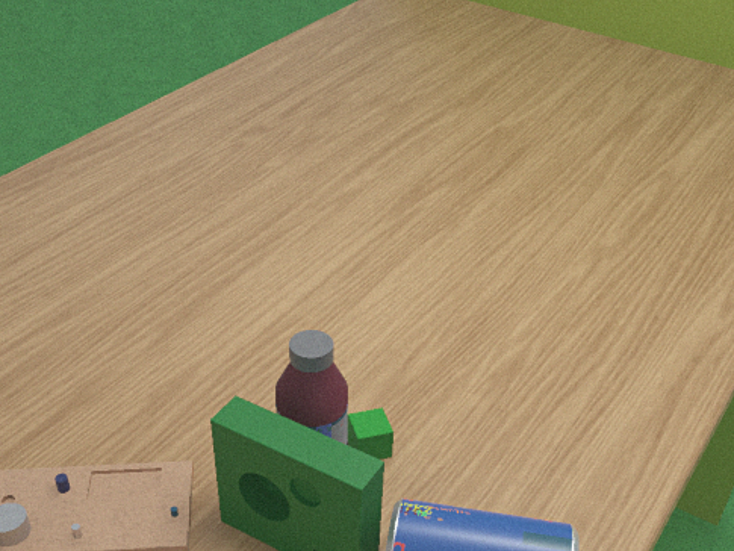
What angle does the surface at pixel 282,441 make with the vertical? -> 90 deg
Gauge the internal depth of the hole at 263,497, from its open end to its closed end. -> 2 cm
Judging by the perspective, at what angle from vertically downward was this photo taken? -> 55 deg
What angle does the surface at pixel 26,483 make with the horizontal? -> 0 deg
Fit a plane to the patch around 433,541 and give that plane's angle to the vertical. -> 65 deg
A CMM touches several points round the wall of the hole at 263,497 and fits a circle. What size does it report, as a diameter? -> 4 cm
